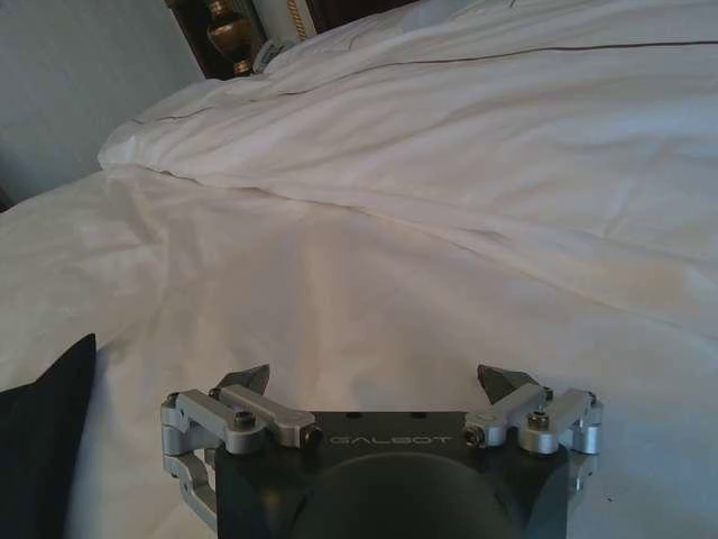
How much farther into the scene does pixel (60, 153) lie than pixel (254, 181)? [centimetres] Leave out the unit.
234.9

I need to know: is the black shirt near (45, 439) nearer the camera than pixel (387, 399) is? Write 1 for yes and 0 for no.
0

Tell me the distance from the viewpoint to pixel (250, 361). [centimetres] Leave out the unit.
28.7

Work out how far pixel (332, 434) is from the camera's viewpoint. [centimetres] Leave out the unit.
12.2

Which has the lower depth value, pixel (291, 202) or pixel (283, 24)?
pixel (291, 202)

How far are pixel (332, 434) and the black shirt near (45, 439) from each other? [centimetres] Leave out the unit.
24.4

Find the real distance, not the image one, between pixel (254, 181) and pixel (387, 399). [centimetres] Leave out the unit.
40.0

